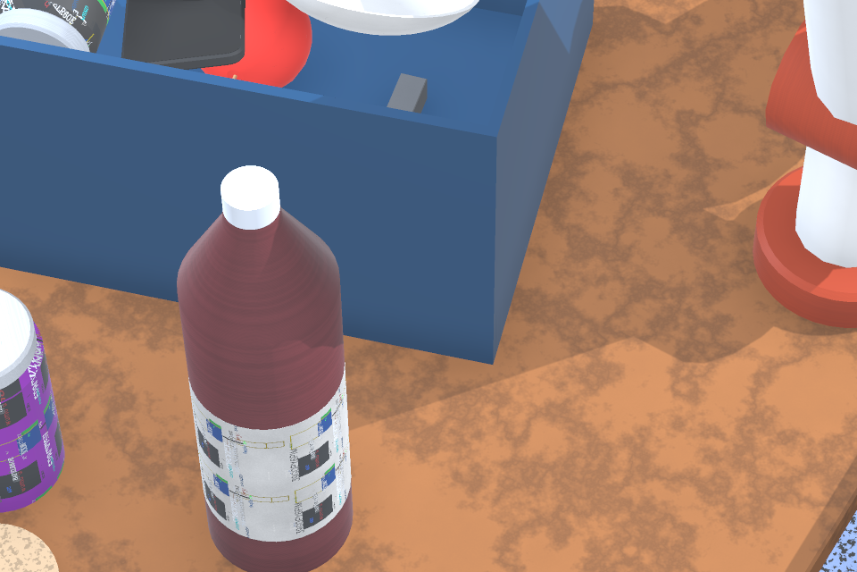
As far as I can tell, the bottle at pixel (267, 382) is 1.5 m from the camera.
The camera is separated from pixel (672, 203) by 1.8 m.
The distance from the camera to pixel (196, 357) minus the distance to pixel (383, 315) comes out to -0.2 m.
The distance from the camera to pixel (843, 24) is 1.5 m.
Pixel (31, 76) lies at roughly 1.6 m from the camera.
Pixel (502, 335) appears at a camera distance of 1.8 m.
